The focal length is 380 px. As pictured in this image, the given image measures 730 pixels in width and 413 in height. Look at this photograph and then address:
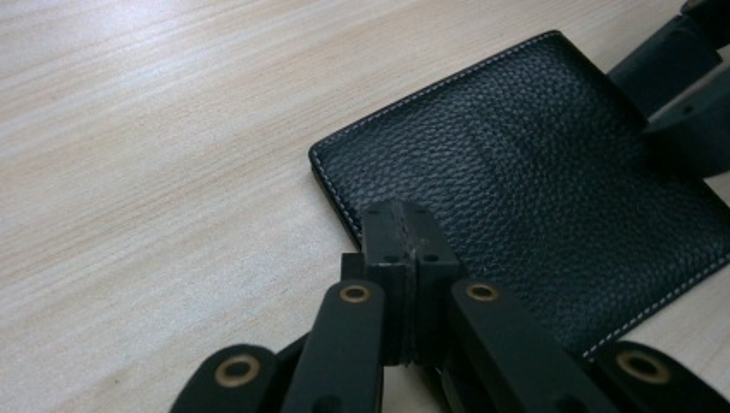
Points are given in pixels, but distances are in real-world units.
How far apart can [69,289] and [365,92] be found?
11.8 centimetres

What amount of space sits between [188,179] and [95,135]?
0.127 ft

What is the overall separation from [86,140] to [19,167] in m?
0.022

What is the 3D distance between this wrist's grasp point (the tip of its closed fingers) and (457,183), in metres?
0.025

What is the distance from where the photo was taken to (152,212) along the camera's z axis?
0.399 feet

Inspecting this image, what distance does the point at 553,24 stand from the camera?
6.52 inches

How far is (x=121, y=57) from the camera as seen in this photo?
0.472 ft

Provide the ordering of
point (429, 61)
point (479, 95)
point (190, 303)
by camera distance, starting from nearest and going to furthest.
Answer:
point (190, 303), point (479, 95), point (429, 61)

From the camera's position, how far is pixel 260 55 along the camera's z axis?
0.149 meters

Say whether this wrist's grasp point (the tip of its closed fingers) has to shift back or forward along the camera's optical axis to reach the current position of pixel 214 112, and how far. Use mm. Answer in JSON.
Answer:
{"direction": "forward", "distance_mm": 24}

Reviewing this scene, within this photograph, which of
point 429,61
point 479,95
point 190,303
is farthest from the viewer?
point 429,61

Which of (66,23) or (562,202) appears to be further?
(66,23)

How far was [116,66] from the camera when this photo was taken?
5.61 inches

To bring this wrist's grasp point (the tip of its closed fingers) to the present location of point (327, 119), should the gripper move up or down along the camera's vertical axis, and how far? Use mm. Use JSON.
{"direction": "up", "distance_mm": 40}

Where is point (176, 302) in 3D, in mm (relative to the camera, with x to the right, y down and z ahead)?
(-57, 29, 112)

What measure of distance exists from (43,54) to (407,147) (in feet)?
0.471

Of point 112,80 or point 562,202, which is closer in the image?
point 562,202

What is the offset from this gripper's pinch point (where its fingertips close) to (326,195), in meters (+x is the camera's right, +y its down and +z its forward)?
(-0.022, -0.011, 0.010)

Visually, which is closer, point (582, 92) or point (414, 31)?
point (582, 92)

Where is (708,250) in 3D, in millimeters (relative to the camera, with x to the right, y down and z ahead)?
(101, 13, 109)

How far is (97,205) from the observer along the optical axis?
12.1 cm

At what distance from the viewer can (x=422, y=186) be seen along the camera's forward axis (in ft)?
0.384

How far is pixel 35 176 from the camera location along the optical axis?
12.4cm

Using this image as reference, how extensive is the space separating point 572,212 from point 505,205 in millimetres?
21

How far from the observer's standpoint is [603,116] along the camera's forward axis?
0.425ft

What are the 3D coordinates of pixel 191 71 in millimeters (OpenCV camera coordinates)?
(-67, -52, 144)

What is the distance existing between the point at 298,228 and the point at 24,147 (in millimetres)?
99
